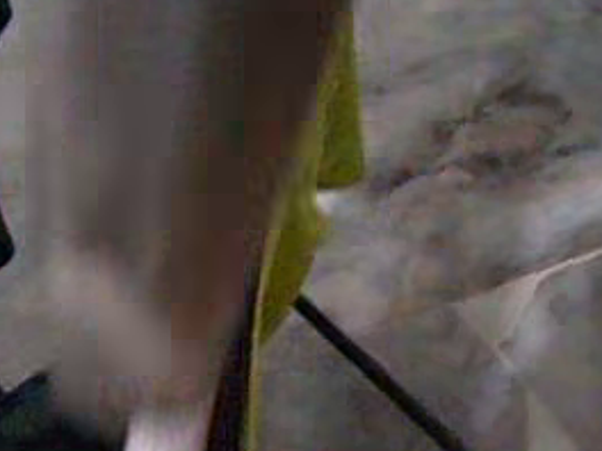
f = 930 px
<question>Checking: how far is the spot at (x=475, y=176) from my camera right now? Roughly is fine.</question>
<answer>It's about 103 centimeters away.</answer>
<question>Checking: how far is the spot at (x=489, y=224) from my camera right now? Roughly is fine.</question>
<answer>It's about 100 centimeters away.</answer>
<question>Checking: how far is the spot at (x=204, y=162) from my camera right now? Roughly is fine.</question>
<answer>It's about 7 centimeters away.</answer>
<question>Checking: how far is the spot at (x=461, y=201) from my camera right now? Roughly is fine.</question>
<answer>It's about 101 centimeters away.</answer>
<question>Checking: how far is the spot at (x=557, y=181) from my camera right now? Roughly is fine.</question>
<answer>It's about 104 centimeters away.</answer>
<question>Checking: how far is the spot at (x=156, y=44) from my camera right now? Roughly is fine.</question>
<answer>It's about 7 centimeters away.</answer>
